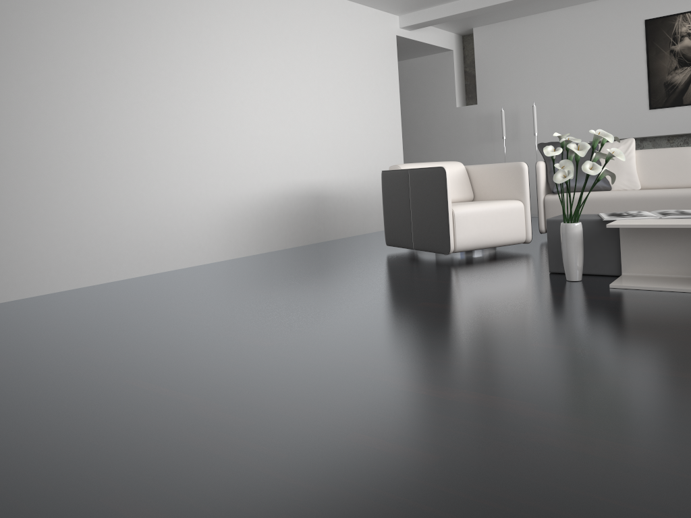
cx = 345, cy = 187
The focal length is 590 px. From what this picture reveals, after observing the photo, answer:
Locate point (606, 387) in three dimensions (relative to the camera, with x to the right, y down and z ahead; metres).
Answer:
(0.73, 0.56, 1.65)

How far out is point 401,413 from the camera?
1.56 m

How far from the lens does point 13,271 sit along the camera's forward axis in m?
3.62

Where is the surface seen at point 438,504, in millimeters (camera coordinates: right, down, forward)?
(177, 600, 1126)

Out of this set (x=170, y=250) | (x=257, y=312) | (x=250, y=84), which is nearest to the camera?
(x=257, y=312)

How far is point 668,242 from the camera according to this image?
119 inches

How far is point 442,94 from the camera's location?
8.26 meters

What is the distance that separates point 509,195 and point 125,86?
2.94m

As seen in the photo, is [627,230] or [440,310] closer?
[440,310]

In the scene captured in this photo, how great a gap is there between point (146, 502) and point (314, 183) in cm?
465

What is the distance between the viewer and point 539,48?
290 inches

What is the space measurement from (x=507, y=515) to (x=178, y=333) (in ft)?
5.89

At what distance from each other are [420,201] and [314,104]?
1964 millimetres

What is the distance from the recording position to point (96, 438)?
5.00 ft

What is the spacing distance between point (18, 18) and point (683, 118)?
633 centimetres

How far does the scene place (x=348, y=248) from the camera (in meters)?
5.20

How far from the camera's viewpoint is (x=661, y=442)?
131 cm

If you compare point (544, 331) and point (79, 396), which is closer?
point (79, 396)

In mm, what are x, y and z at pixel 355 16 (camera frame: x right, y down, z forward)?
(113, -1850, 6418)

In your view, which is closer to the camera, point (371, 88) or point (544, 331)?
point (544, 331)

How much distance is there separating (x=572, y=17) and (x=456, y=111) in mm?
1863

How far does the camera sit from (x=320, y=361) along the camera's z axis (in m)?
2.05

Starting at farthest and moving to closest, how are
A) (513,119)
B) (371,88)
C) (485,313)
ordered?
(513,119) > (371,88) > (485,313)
